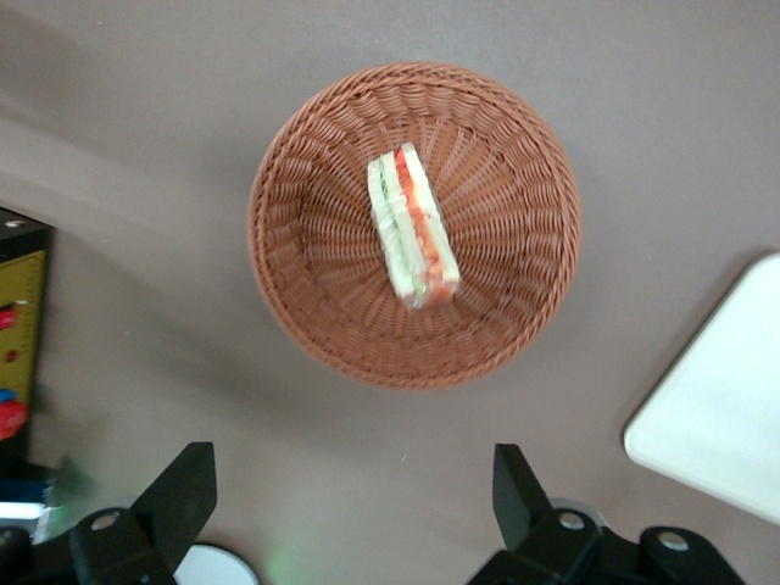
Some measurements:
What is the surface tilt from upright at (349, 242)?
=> Approx. 81 degrees.
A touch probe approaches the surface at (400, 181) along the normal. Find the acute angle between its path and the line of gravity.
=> Approx. 58 degrees.
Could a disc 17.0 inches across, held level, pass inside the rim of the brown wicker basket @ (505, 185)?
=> Nope.
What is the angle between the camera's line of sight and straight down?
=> Approx. 20 degrees.
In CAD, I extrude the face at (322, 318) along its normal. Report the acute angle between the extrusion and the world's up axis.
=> Approx. 57 degrees.
